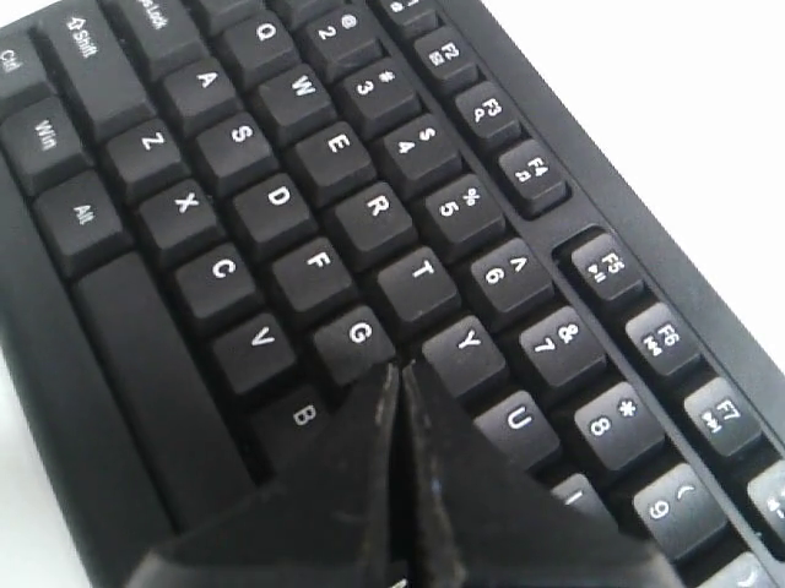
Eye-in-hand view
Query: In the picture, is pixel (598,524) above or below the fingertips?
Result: below
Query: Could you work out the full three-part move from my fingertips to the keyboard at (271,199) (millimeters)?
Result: 29 left, 40 up, 36 forward
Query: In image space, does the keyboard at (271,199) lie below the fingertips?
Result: no
